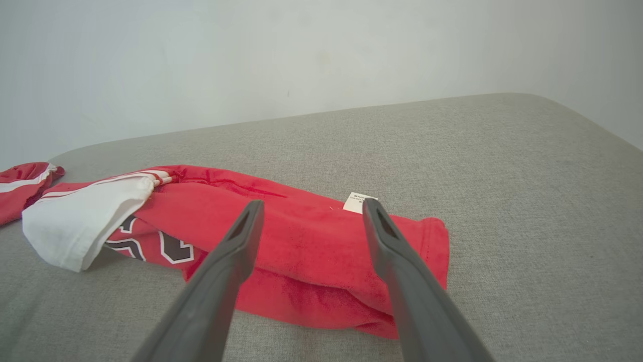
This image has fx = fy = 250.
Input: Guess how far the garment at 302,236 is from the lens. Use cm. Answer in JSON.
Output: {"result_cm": 17.3}
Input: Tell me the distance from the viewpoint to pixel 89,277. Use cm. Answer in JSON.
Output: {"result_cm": 23.1}
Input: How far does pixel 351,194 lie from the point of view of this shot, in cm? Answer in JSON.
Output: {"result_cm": 24.2}
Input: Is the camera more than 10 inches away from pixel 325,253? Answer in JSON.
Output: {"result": false}
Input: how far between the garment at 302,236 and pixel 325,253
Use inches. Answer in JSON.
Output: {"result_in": 0.9}
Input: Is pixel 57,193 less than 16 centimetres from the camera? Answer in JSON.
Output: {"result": false}
